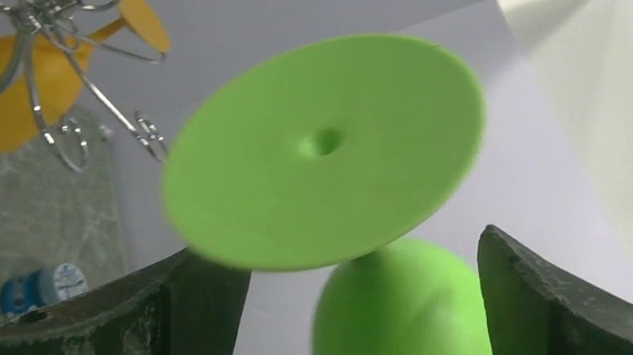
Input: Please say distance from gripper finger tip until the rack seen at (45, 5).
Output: 28.4 centimeters
